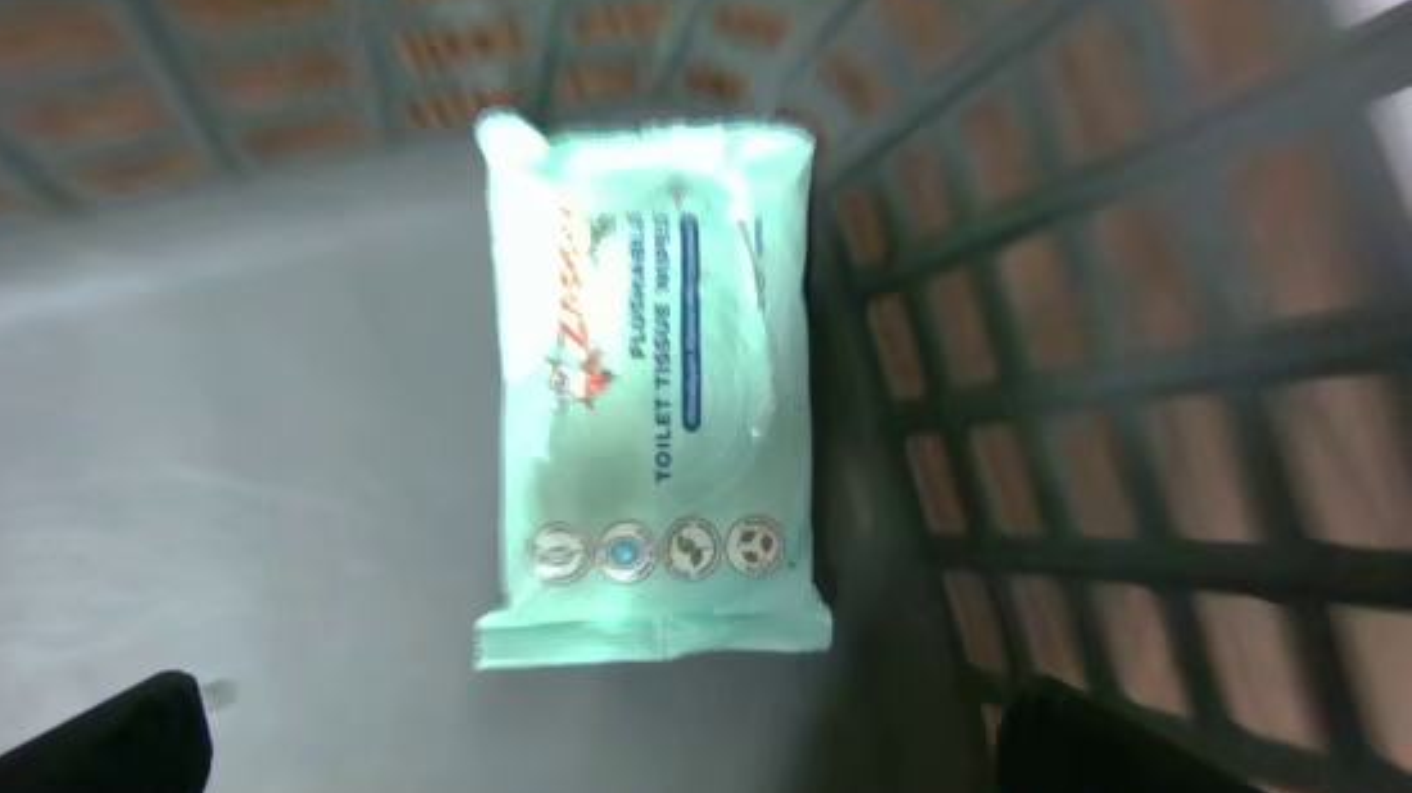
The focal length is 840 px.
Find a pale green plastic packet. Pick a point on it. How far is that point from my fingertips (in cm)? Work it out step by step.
Where the fingertips would meet: at (588, 721), depth ~ 9.5 cm
Pale green plastic packet: at (650, 219), depth ~ 19.7 cm
Ahead = object depth - fingertip depth = 19.7 - 9.5 = 10.2 cm
Right of the fingertips ~ 1.4 cm
Down from the fingertips ~ -8.3 cm
Straight-line distance = sqrt(ahead**2 + right**2 + down**2) = sqrt(10.2**2 + 1.4**2 + (-8.3)**2) = 13.2 cm
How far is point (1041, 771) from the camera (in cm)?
8.5
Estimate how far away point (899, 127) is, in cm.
18.5
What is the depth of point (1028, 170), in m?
0.16
